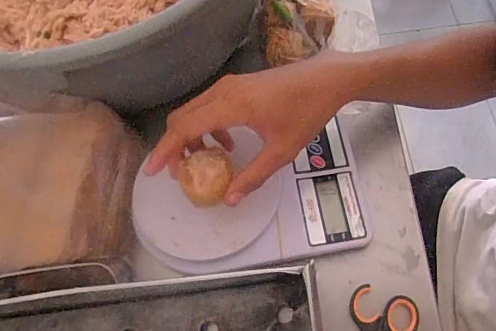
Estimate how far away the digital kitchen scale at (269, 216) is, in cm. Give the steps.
Endpoints: (132, 216), (358, 176)
Real size: about 22.2 cm
Size in pixels = sqrt((358 - 132)^2 + (216 - 176)^2) = 230 px
Focal length: about 420 px
Depth = focal length * real size / size in pixels = 420 * 22.2 / 230 = 40.5 cm
